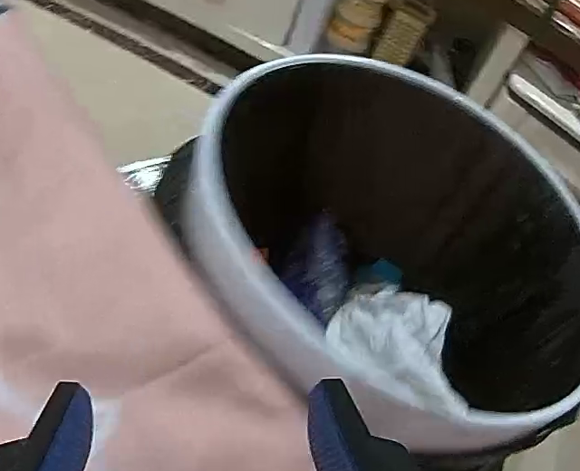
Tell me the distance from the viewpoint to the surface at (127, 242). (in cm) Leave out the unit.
18.6

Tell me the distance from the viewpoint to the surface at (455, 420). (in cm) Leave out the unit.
16.1

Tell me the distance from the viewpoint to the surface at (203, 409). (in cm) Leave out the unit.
15.8

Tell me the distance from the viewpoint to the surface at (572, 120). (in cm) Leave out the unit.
91.2

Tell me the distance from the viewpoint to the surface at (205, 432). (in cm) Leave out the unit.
15.4

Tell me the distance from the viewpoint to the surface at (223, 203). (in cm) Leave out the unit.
18.5

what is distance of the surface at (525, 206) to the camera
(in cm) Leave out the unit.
29.0

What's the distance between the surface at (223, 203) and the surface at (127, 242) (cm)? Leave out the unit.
3.6

